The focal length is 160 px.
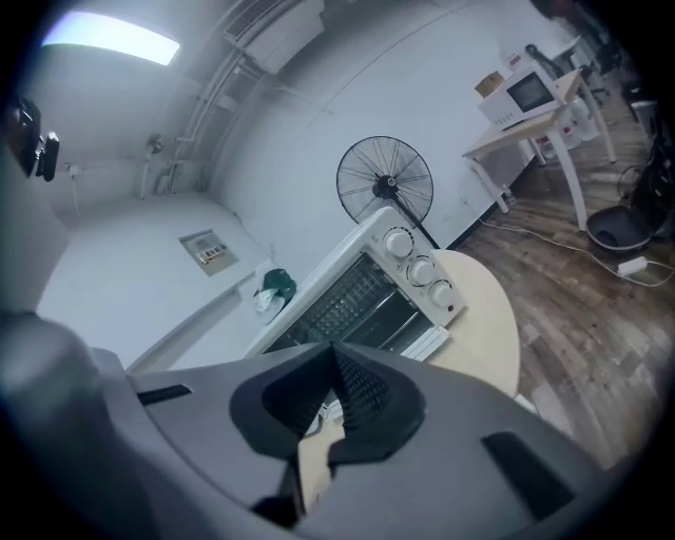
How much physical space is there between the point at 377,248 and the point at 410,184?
117.2 centimetres

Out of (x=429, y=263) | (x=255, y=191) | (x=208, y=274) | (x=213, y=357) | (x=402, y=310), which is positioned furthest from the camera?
(x=255, y=191)

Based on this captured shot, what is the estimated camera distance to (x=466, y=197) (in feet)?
4.304

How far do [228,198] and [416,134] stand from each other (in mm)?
2442

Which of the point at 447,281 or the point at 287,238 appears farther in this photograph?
the point at 287,238

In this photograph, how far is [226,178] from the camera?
1.798 metres

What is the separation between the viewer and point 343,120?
51.78 inches

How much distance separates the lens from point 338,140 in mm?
1409

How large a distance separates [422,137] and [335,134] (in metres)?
0.884

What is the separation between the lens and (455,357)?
0.223 meters

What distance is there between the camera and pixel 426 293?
0.255 m

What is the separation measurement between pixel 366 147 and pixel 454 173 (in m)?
1.005

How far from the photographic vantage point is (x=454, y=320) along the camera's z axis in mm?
283

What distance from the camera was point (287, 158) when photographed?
1.578 metres

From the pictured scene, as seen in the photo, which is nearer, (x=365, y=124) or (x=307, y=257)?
(x=365, y=124)

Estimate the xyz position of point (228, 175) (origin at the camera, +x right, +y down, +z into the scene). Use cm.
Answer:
(-146.8, -124.3, 177.7)

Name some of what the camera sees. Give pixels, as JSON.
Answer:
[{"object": "rack", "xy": [353, 300]}]

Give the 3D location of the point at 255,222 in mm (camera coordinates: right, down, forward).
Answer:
(-1049, -580, 1941)
